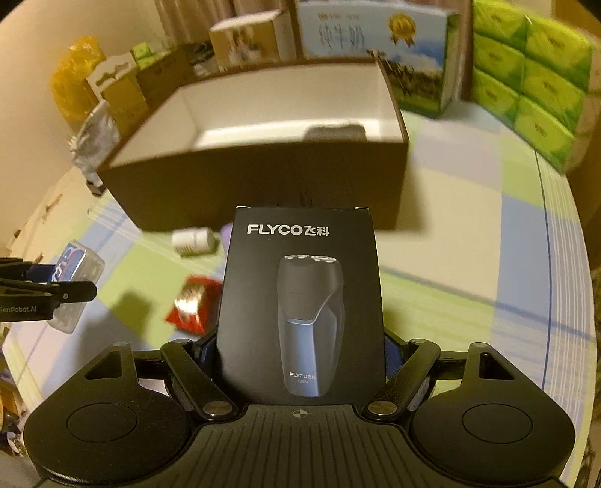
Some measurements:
Is pixel (385, 222) nearer to the camera than pixel (253, 50), or the other way round?
[A] pixel (385, 222) [B] pixel (253, 50)
A
what is distance of pixel (154, 309) to the camera
[A] 28 cm [B] 13 cm
A
Is pixel (282, 90) more distant from the camera than 90 cm?
[A] No [B] Yes
A
Depth to pixel (292, 391), please.
[A] 9 cm [B] 5 cm
A
distance from camera to pixel (455, 85)?
[A] 88 cm [B] 42 cm
B
How far apart are pixel (292, 391) and pixel (154, 309) in real space, point to point?
[A] 6 cm [B] 10 cm [C] 15 cm [D] 24 cm
D
What is the true 3D distance from pixel (253, 50) to pixel (385, 222)?
[A] 42 cm [B] 27 cm
A
please estimate depth for pixel (260, 445)
Answer in cm. A rough figure will do.
5 cm
